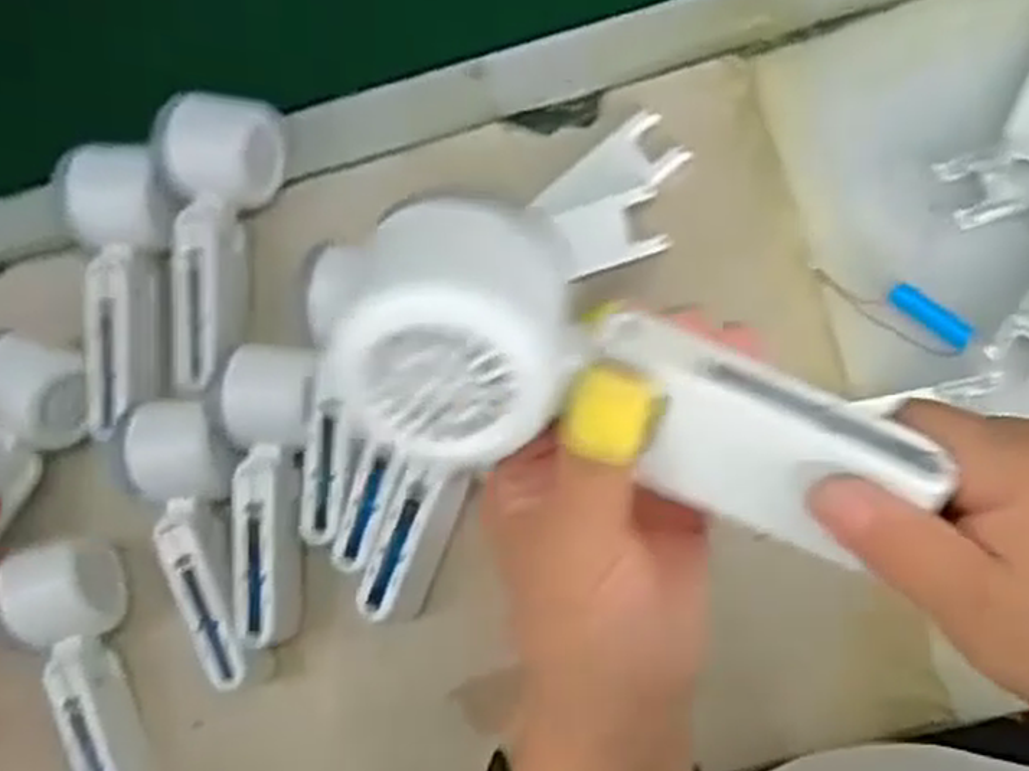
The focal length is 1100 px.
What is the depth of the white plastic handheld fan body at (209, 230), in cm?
64.9
